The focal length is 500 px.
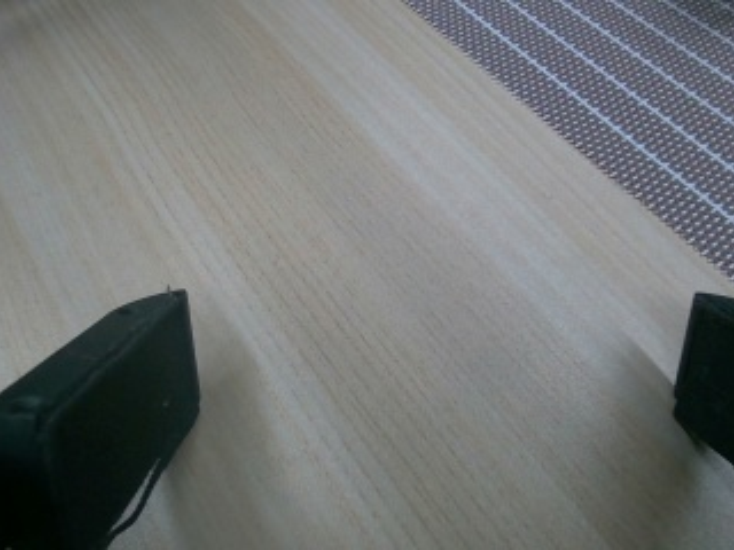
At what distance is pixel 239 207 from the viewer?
0.118m

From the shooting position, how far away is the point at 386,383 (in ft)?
0.324

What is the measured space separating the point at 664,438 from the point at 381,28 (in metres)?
0.126

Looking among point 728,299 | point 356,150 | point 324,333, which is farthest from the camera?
point 356,150

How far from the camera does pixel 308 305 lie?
10.7cm

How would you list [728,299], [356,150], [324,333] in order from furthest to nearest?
[356,150], [324,333], [728,299]

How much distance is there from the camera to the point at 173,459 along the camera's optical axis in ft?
0.310

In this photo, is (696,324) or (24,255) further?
(24,255)

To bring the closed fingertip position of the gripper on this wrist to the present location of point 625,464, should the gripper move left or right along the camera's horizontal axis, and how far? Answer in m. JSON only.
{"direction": "right", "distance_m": 0.034}

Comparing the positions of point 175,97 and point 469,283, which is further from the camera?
point 175,97

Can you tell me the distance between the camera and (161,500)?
9.2cm

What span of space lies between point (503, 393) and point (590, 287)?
0.101 feet

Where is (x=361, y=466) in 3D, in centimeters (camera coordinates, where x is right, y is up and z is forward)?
(-0.1, -3.5, 9.2)

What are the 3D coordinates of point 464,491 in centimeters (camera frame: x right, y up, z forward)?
(1.8, -3.9, 9.0)

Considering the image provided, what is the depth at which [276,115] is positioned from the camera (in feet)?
0.427

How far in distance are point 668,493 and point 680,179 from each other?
0.236 ft

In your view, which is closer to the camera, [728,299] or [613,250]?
[728,299]

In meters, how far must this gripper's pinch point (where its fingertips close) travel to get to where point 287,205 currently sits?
0.040

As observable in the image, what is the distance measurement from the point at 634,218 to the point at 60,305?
12.9cm

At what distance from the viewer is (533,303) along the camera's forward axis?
0.343ft

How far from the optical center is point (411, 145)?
124 millimetres

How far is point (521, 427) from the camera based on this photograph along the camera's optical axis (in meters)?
0.094

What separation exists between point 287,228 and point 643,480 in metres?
0.088

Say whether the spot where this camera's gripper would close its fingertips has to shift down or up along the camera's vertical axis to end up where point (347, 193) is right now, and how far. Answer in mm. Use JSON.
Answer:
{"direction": "up", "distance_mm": 26}

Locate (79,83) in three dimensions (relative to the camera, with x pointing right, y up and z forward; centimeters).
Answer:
(-7.8, 5.2, 13.8)

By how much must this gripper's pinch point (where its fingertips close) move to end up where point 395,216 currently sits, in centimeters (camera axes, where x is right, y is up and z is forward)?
(-0.7, 2.0, 0.4)
